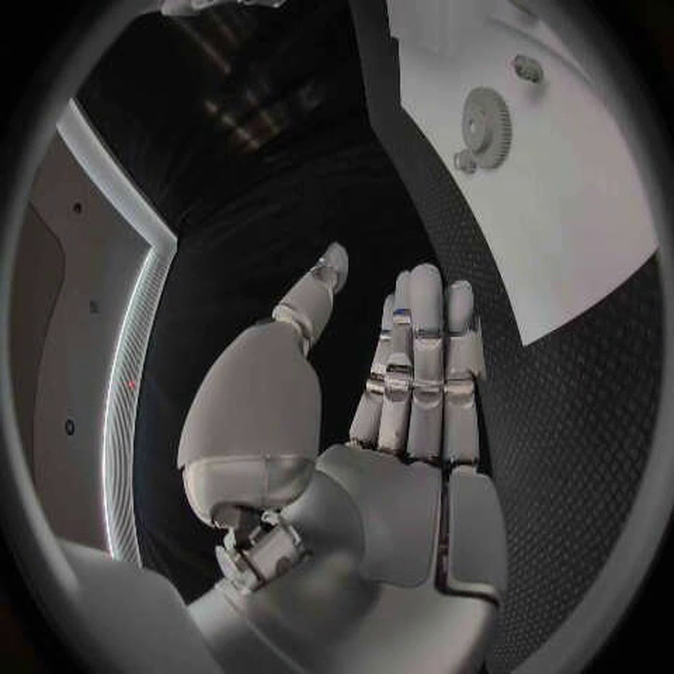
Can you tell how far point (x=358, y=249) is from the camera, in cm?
85.7 cm.
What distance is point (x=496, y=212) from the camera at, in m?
0.127 m.
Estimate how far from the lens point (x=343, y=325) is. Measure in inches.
26.7 in.
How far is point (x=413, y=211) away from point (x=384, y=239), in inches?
7.8 in.
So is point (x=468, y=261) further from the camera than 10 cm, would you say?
Yes.
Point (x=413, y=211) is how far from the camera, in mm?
816 mm.
